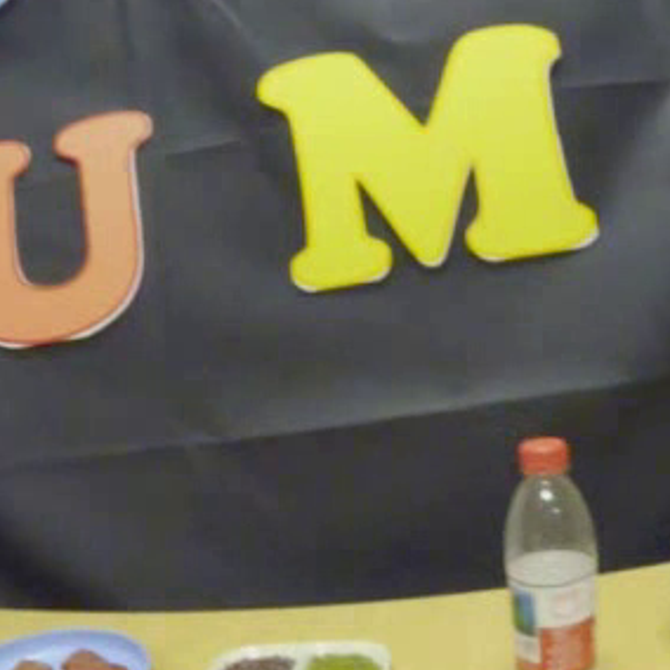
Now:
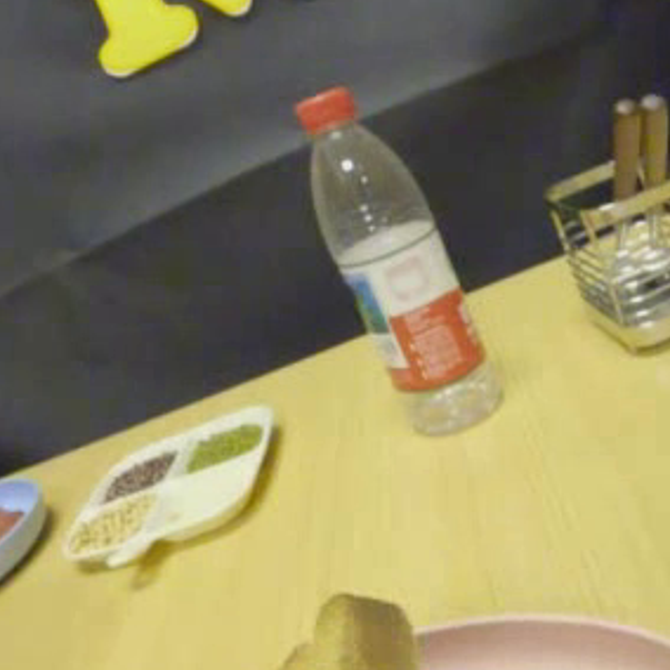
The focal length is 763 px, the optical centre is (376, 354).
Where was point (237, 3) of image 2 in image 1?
[432, 255]
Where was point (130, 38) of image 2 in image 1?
[325, 257]
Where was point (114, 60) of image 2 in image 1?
[304, 273]
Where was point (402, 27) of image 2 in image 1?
[568, 319]
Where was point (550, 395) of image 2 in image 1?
out of view
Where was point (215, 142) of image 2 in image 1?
[377, 377]
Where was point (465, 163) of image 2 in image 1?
[587, 450]
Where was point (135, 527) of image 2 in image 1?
out of view
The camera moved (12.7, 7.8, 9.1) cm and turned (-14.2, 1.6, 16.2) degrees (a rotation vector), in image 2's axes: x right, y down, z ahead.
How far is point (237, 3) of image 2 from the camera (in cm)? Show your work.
Same point in image 1: (432, 255)
Lens distortion: too large to triangulate
Estimated depth: about 73.4 cm
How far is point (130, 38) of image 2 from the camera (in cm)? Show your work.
Same point in image 1: (325, 257)
Lens distortion: too large to triangulate
Estimated depth: about 74.1 cm
